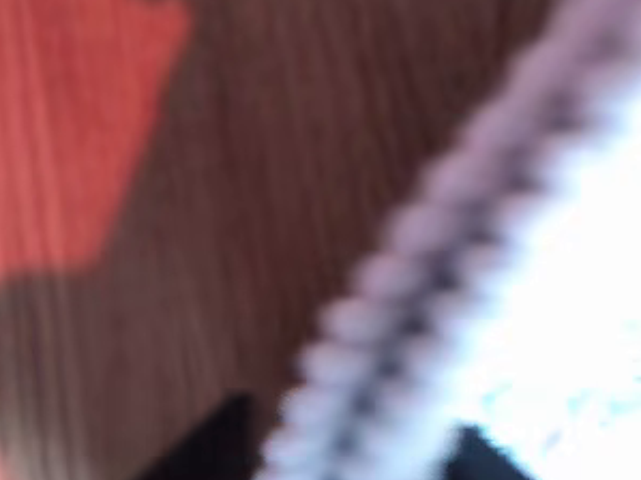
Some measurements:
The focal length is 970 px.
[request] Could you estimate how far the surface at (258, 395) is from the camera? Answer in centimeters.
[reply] 14.3 cm, roughly.
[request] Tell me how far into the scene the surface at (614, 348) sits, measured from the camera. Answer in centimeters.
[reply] The surface at (614, 348) sits about 14.9 cm away.
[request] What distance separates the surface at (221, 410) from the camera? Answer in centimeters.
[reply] The camera is 12.4 cm from the surface at (221, 410).
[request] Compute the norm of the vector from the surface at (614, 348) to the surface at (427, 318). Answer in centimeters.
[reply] The distance is about 7.1 cm.
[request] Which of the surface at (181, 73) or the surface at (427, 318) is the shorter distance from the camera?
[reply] The nearer one is the surface at (427, 318).
